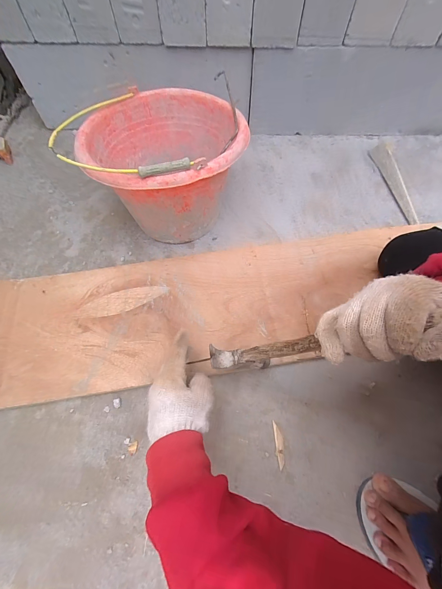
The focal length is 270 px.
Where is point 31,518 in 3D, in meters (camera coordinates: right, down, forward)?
(-0.254, 0.301, 0.358)

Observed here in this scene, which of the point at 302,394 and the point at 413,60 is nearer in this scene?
the point at 302,394

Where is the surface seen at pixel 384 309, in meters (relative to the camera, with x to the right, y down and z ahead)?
(0.138, 0.013, 0.225)

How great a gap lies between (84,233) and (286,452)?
23.29 inches

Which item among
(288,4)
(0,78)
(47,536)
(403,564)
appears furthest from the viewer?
(0,78)

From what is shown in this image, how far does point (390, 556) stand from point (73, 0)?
1092mm

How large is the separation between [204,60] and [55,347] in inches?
28.15

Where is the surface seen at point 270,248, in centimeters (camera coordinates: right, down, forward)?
(10.1, -9.3, 54.1)

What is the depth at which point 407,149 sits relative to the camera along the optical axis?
0.74 metres

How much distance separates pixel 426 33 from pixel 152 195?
676 mm

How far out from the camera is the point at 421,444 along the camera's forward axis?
39.3 centimetres

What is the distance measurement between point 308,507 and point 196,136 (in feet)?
2.25

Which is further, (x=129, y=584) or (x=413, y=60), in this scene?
(x=413, y=60)

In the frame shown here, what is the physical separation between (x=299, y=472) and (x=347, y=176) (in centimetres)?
66.0

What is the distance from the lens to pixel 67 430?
16.30 inches

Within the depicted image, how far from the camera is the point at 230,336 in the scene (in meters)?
0.47

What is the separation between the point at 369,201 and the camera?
0.63 metres

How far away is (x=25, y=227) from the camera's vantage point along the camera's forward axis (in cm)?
61.4

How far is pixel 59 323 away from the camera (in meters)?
0.48

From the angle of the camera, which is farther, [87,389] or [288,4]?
[288,4]

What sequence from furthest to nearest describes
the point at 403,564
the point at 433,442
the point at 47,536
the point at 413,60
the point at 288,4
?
the point at 413,60, the point at 288,4, the point at 433,442, the point at 47,536, the point at 403,564

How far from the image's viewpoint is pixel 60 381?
43.4cm

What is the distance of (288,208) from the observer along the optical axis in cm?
62.5
